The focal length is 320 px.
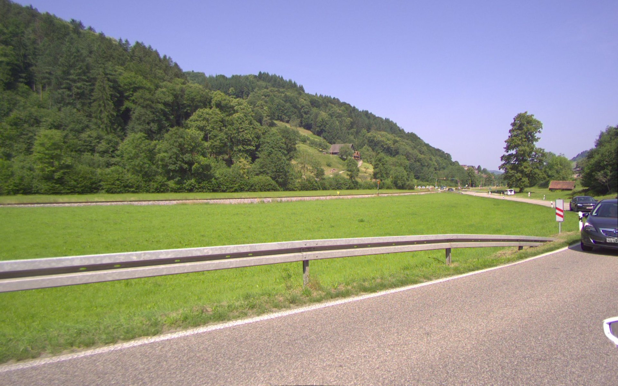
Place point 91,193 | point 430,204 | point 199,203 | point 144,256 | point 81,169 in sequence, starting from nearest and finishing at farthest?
point 144,256 → point 199,203 → point 430,204 → point 91,193 → point 81,169

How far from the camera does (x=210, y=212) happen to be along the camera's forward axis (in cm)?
3609

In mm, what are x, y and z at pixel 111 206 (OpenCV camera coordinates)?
(-25502, 1324, 40418)

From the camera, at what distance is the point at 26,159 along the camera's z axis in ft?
246

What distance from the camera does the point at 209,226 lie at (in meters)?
26.2

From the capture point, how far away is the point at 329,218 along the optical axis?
32.9 m

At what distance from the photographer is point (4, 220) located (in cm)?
2602

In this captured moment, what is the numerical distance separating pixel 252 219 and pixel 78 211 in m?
17.7

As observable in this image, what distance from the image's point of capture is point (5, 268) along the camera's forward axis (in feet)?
47.4

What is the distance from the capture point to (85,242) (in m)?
19.1

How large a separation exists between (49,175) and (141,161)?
60.4ft

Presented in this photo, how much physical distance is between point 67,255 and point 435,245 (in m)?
18.5

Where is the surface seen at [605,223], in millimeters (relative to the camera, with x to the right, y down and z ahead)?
(8986, 828, 9675)

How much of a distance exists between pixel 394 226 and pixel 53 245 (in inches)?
973

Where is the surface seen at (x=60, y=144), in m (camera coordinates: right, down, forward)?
(-55.83, -10.74, 70.35)

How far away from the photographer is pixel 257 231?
2500 centimetres

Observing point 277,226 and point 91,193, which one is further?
point 91,193

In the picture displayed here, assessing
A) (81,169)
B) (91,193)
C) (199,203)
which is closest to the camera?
(199,203)

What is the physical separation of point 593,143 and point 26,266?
328ft

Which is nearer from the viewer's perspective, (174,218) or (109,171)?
(174,218)

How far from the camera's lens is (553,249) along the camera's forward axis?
9.41m

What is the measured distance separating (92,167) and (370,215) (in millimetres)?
71384

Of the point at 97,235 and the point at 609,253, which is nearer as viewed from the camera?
the point at 609,253
